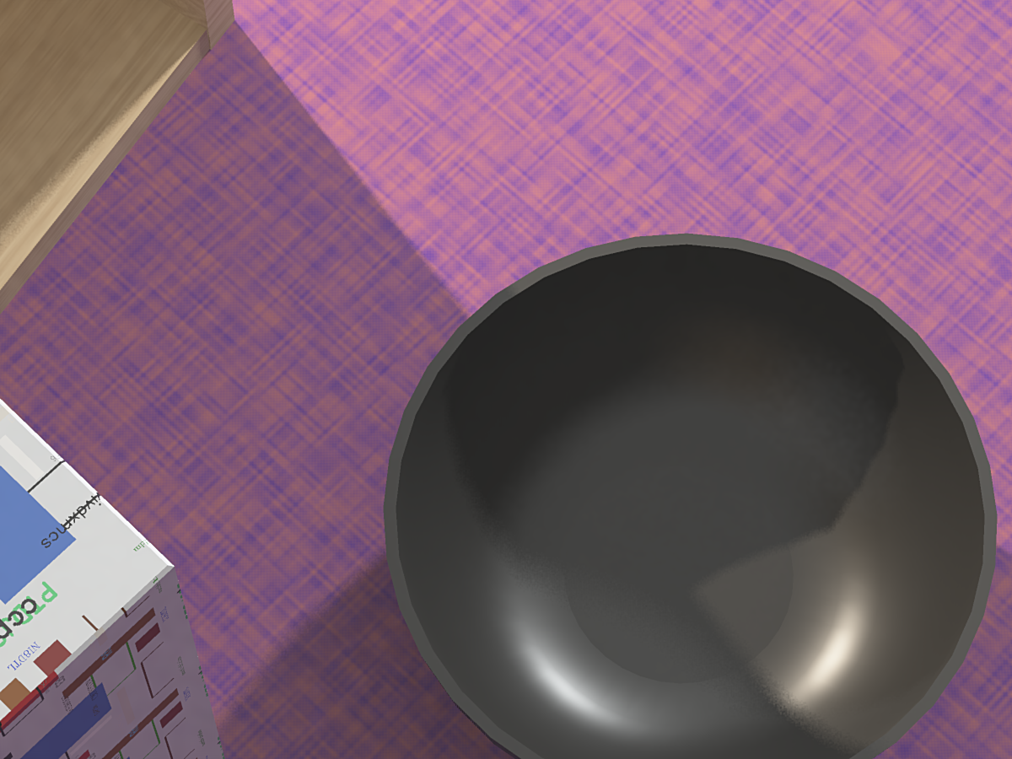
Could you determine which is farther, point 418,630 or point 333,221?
point 333,221

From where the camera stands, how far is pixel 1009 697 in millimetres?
789

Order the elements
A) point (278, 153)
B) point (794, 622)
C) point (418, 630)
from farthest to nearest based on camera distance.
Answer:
1. point (278, 153)
2. point (794, 622)
3. point (418, 630)

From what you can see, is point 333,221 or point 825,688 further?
point 333,221

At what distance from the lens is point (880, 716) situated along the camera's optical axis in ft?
2.487

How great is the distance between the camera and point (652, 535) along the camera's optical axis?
0.800 meters

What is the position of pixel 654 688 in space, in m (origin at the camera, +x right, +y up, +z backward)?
(0.037, -0.076, -0.785)

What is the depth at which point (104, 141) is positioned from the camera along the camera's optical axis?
833 mm

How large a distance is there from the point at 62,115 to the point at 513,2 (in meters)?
0.126

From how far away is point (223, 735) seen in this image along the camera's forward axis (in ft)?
2.570

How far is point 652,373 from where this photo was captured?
31.79 inches

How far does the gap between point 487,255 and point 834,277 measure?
10.2 centimetres

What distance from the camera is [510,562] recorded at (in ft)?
2.606

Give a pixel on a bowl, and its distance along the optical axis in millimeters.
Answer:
(690,510), 803 millimeters

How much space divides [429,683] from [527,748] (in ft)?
0.204

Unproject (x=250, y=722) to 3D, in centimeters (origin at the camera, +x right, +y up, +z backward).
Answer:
(-6.3, -8.5, -78.5)

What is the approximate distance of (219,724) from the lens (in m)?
0.784
